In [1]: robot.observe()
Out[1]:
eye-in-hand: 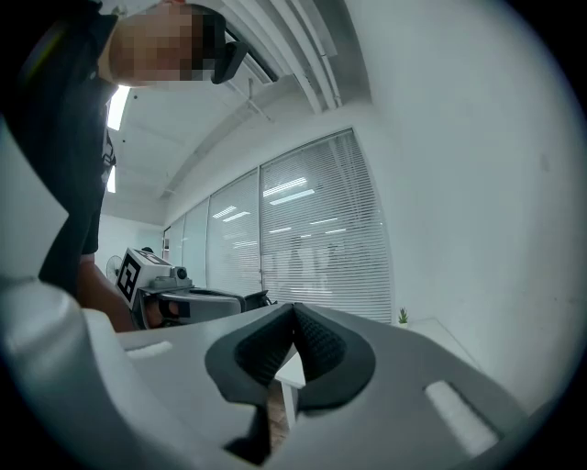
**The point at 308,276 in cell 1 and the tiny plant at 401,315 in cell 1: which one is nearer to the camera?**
In the depth comparison of the point at 308,276 in cell 1 and the tiny plant at 401,315 in cell 1, the closer one is the tiny plant at 401,315 in cell 1.

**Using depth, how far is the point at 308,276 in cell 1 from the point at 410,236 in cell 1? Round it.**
A straight line from the point at 308,276 in cell 1 to the point at 410,236 in cell 1 would be 3 ft long.

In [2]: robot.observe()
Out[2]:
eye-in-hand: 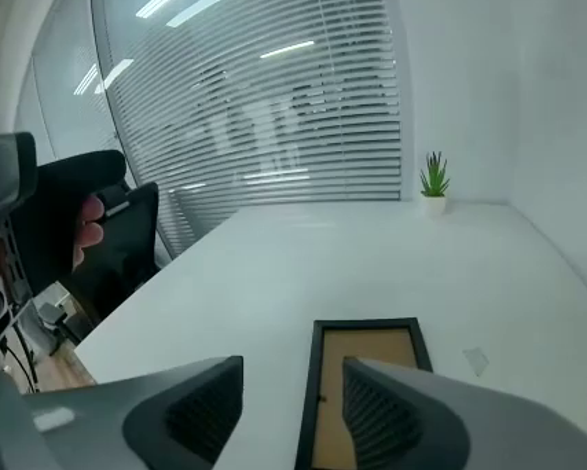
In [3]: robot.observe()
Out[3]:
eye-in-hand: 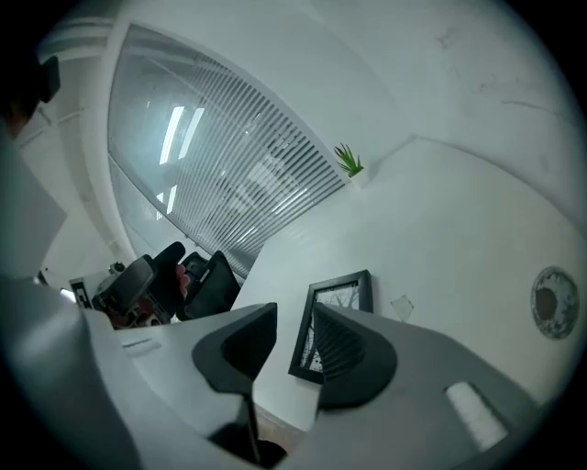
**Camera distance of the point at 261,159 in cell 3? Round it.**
Along the camera's viewing axis, the point at 261,159 in cell 3 is 2 ft out.

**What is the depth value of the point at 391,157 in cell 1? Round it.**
The point at 391,157 in cell 1 is at a depth of 3 ft.

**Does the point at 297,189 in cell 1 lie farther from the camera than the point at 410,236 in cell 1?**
Yes.

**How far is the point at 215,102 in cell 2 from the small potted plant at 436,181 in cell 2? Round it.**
A string stretched from the point at 215,102 in cell 2 to the small potted plant at 436,181 in cell 2 would measure 2 ft.

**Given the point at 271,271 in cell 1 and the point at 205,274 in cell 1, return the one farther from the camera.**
Checking the point at 271,271 in cell 1 against the point at 205,274 in cell 1, the farther from the camera turns out to be the point at 205,274 in cell 1.

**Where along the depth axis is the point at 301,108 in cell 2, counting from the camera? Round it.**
The point at 301,108 in cell 2 is at a depth of 2 ft.

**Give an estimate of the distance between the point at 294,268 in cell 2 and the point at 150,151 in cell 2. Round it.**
The segment joining the point at 294,268 in cell 2 and the point at 150,151 in cell 2 has a length of 3 ft.

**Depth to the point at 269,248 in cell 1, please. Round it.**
The point at 269,248 in cell 1 has a depth from the camera of 4 ft.

